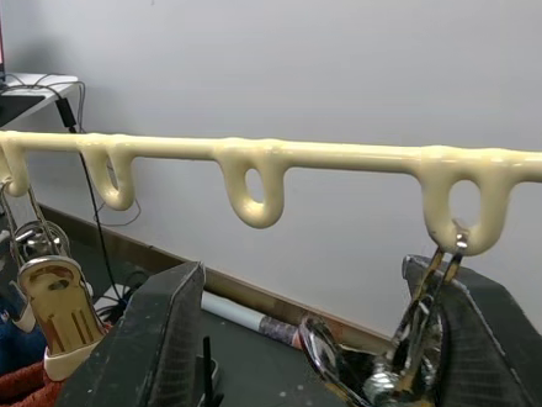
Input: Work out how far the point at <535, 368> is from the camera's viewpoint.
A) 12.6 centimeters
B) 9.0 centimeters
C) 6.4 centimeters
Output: C
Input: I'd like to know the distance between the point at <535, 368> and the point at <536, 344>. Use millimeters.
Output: 5 millimeters
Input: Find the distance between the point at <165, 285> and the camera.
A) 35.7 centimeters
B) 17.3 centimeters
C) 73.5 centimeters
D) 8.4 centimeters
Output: D
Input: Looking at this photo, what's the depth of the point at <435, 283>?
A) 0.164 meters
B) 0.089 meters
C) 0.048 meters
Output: B
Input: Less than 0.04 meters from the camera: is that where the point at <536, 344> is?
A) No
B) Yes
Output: A
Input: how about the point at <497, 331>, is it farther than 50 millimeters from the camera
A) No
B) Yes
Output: B
